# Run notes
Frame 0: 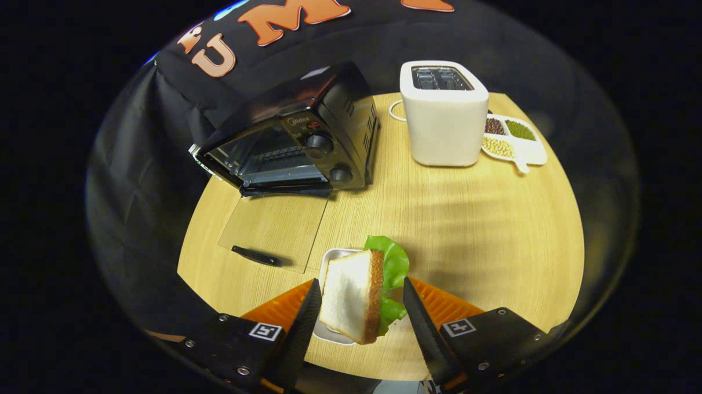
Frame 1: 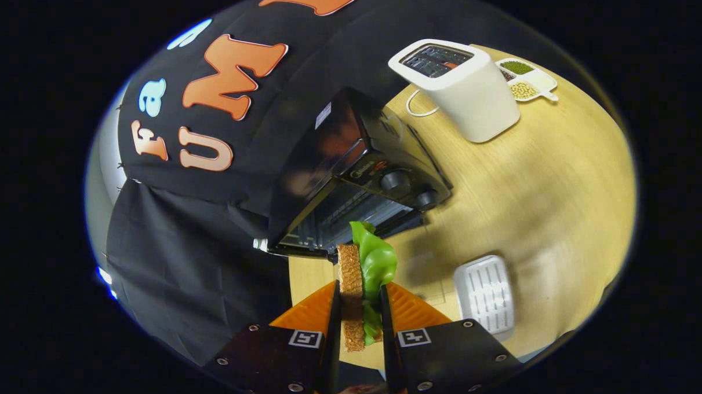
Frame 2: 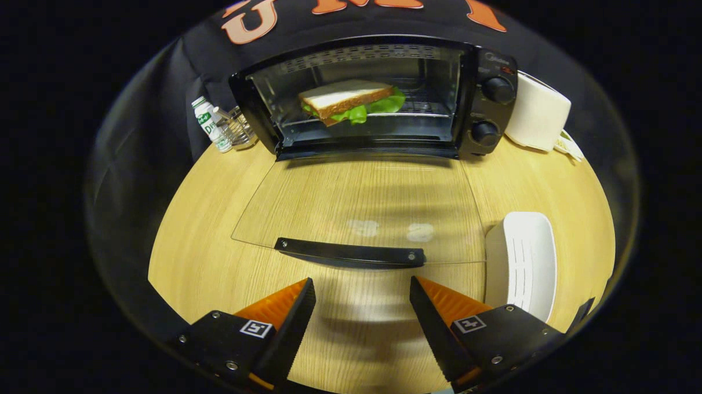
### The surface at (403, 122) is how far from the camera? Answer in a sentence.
The camera is 24.6 centimeters from the surface at (403, 122).

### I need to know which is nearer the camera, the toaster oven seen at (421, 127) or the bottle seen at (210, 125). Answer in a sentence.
The toaster oven sits closer.

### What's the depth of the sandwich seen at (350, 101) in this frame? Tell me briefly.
Depth: 18.7 centimeters.

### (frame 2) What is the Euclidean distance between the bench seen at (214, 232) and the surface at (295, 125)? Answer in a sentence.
That's roughly 23.8 centimeters.

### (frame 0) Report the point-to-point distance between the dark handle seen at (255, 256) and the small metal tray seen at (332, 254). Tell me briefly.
Close to 14.5 centimeters.

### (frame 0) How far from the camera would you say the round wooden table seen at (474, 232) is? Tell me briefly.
Around 22.5 centimeters.

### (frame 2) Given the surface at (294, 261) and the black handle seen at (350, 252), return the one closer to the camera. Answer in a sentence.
The black handle seen at (350, 252) sits closer.

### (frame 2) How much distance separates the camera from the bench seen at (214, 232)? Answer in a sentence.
It's about 24.1 centimeters away.

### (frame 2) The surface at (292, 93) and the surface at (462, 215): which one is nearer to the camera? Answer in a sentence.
The nearer one is the surface at (462, 215).

